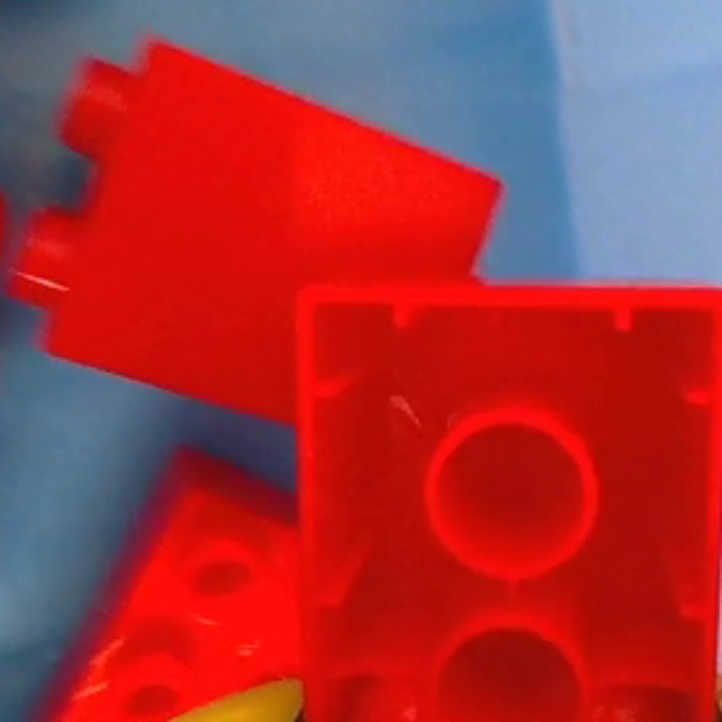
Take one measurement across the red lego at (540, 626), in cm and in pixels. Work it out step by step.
True size ~ 3.2 cm
Opposite edges: (304, 626), (715, 626)
Size in the image = 715 - 304 = 411 px
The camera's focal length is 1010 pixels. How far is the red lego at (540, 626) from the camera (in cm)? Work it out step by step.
Distance = focal length * true size / size in the image = 1010 * 3.2 / 411 = 7.9 cm
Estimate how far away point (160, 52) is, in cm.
9.2
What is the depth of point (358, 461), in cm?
7.9
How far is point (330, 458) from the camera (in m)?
0.079
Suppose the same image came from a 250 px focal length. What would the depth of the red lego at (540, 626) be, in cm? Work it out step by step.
Distance = focal length * true size / size in the image = 250 * 3.2 / 411 = 1.9 cm
